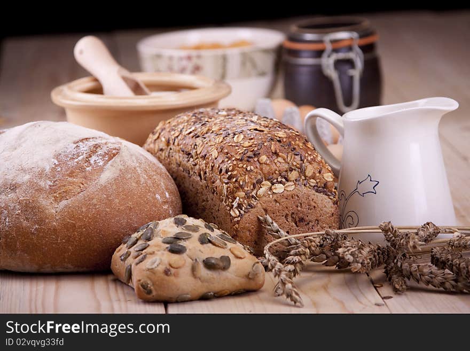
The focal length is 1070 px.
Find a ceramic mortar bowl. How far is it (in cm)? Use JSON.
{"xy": [137, 108], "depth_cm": 89.4}
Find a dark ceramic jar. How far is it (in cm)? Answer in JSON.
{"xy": [332, 64], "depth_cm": 117.2}
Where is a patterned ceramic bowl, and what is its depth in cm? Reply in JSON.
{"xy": [218, 61], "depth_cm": 120.9}
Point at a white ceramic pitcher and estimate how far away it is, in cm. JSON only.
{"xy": [389, 163], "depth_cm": 75.5}
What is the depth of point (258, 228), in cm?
74.5
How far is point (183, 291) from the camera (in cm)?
68.8
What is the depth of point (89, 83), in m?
0.98
